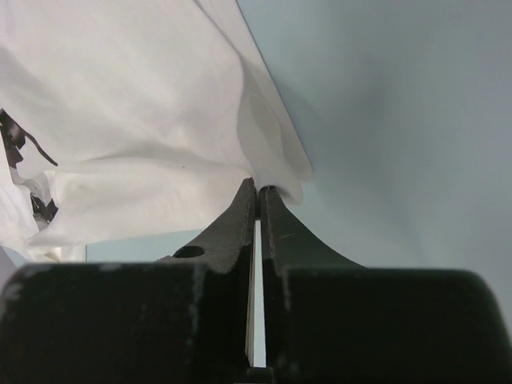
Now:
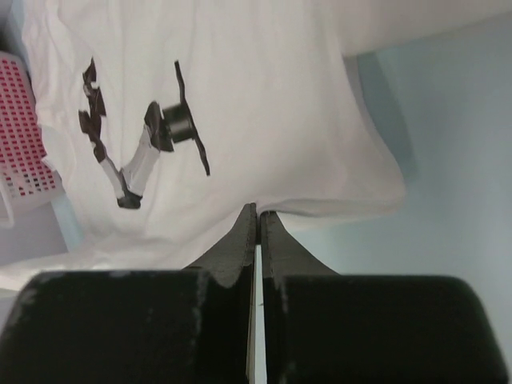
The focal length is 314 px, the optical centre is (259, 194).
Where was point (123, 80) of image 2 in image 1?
out of view
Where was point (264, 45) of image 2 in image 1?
out of view
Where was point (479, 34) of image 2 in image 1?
out of view
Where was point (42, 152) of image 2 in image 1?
out of view
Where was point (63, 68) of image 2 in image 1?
out of view
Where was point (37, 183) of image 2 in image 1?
out of view
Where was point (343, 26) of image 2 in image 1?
out of view
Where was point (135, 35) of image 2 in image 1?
out of view
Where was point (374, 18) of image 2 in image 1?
out of view
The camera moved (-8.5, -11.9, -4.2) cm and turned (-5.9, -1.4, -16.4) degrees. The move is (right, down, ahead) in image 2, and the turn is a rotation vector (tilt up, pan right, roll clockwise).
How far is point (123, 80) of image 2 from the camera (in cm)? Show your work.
In image 1: out of view, so can't triangulate
Estimated depth ~ 33.8 cm
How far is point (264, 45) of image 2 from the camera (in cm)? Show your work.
In image 1: out of view, so can't triangulate
Estimated depth ~ 23.2 cm
